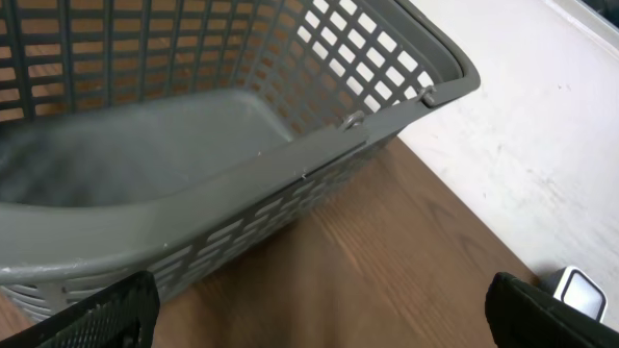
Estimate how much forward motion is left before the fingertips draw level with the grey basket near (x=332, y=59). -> 388 millimetres
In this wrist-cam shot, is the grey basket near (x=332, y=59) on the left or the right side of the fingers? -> Right
